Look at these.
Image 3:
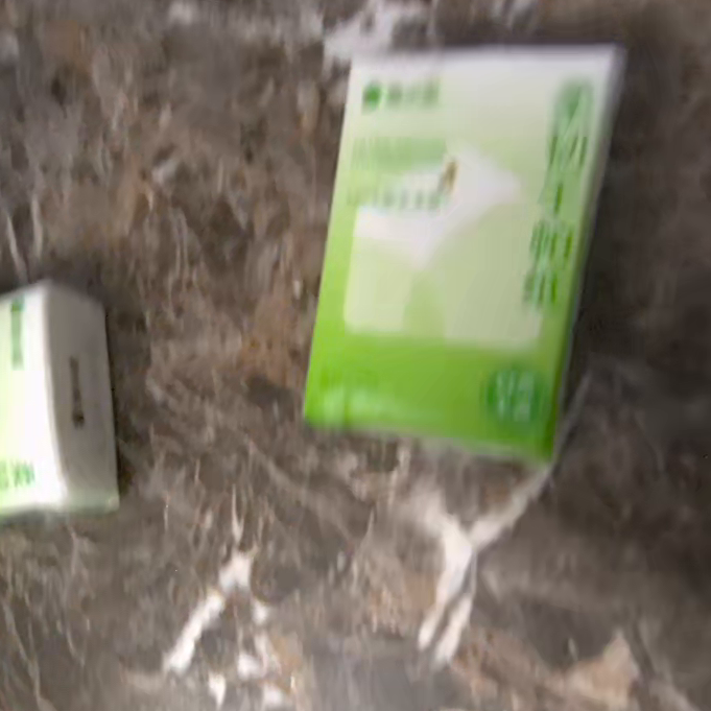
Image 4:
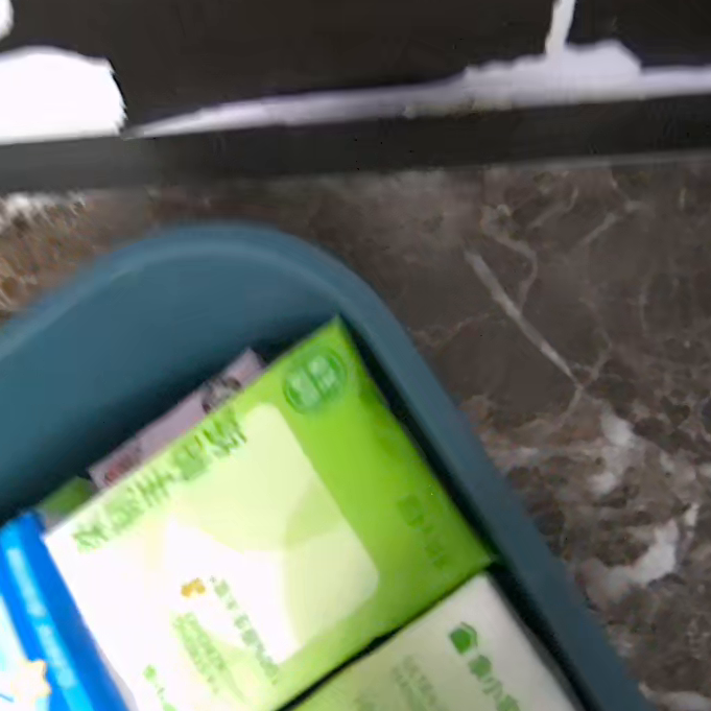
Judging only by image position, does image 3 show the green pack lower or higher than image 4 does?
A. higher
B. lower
A

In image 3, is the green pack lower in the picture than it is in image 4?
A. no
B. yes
A

